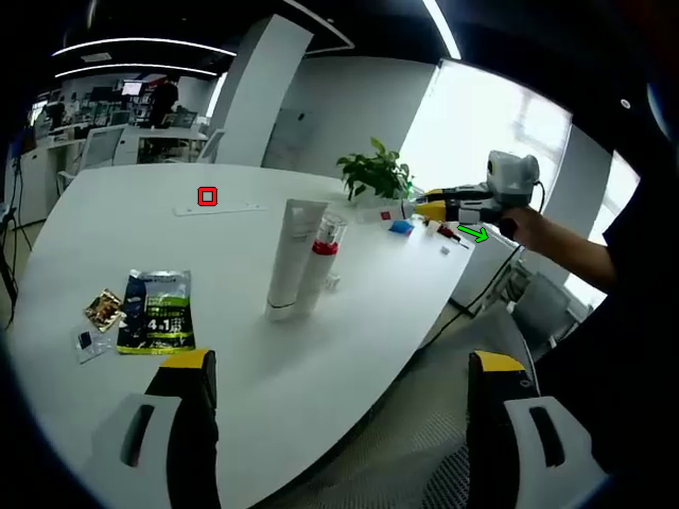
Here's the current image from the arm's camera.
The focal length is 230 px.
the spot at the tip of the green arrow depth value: 202.3 cm
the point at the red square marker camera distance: 59.5 cm
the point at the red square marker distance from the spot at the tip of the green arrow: 239.0 cm
